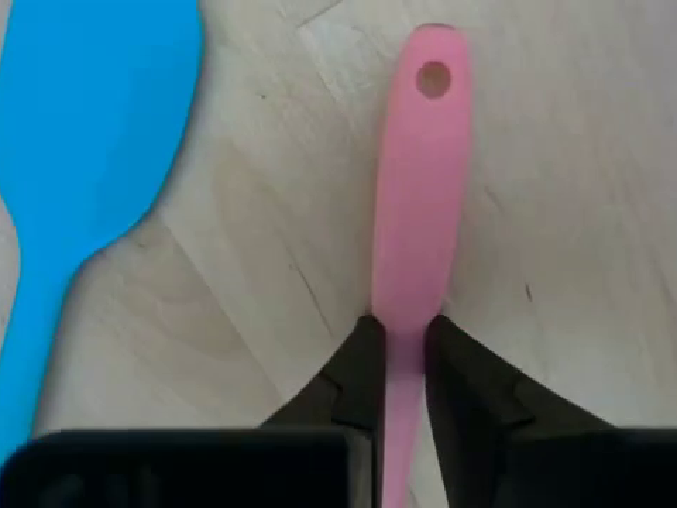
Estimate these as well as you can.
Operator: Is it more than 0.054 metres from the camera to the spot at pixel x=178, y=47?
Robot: Yep
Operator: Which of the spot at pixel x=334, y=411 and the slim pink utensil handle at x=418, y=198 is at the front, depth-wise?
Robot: The spot at pixel x=334, y=411
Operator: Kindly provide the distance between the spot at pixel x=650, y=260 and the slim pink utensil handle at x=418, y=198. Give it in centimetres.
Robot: 5.0 centimetres
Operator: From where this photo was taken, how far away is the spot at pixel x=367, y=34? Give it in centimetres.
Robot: 7.3 centimetres
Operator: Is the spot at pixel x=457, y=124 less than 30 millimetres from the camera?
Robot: Nope
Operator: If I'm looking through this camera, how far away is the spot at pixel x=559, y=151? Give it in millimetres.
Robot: 79 millimetres
